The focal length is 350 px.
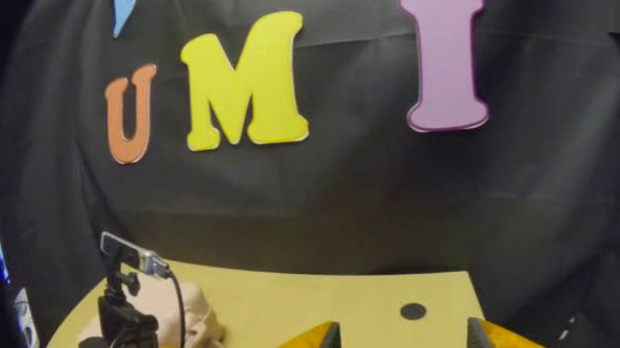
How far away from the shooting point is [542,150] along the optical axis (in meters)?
0.628

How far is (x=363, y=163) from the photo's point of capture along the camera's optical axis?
722 millimetres

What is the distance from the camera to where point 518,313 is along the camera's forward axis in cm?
74.2

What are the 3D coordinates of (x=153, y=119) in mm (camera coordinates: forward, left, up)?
(883, 431, 172)

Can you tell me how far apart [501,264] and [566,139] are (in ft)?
1.200

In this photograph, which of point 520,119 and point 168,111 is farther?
point 168,111

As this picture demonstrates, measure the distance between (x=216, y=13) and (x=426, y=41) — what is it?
0.493 m

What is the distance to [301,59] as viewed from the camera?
0.705 metres

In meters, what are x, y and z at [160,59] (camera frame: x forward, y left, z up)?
(0.834, 0.410, 0.343)

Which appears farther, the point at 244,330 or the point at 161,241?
the point at 161,241

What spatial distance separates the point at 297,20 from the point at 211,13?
0.790 feet

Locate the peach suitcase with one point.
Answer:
(190,318)

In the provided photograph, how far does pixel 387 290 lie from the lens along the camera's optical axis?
736 millimetres

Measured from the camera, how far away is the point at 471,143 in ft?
2.156

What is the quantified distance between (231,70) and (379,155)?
40.2 cm

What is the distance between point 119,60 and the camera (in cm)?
88.3

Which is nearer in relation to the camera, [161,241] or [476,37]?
[476,37]

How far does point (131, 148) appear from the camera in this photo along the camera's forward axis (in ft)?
3.062
